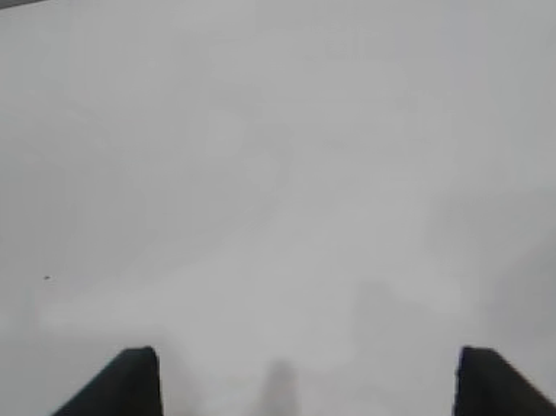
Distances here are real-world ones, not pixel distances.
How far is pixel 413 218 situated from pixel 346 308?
4.9cm

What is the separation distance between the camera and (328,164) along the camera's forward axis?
328mm

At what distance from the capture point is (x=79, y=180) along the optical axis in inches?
13.33

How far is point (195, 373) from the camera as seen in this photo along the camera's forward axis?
28.6 centimetres

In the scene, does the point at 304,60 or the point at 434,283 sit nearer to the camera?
the point at 434,283

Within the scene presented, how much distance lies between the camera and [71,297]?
1.011 feet

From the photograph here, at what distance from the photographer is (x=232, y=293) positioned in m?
0.302

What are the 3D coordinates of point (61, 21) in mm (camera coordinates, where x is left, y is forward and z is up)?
(109, 390, 94)

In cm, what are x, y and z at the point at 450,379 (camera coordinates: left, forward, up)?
(-6.5, 27.7, -6.4)

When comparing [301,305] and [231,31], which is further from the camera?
[231,31]

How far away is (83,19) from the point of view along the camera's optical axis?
0.389 metres

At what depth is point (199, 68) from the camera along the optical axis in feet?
1.201

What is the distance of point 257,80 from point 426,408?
171mm

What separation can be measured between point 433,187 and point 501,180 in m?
0.029

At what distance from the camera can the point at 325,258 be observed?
305 mm

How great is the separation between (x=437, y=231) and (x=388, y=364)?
6.1 centimetres

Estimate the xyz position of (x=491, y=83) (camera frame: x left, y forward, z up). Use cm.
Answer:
(-9.7, 34.0, 5.7)

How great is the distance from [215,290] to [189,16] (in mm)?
153

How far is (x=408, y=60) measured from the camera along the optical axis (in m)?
0.353
